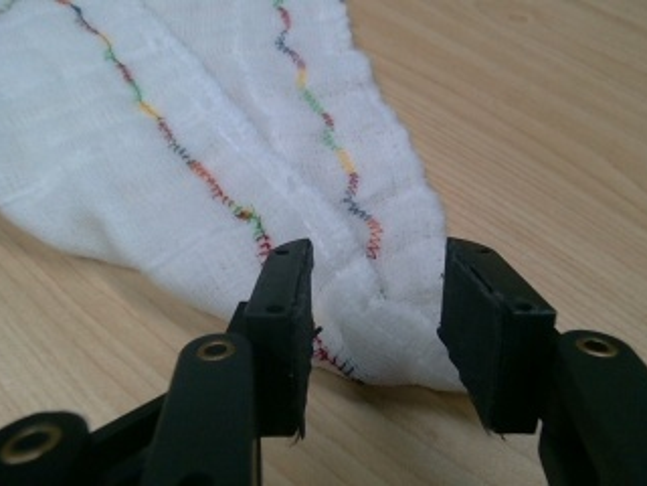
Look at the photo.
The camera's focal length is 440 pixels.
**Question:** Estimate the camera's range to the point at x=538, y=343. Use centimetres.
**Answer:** 6.9 cm

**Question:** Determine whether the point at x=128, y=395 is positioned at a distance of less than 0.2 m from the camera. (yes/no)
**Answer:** yes

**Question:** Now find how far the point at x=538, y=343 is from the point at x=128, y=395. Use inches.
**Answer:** 4.3 in

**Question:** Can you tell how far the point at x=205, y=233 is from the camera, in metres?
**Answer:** 0.136 m

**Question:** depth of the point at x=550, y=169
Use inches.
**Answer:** 6.7 in

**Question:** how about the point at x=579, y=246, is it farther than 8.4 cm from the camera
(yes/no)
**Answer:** yes

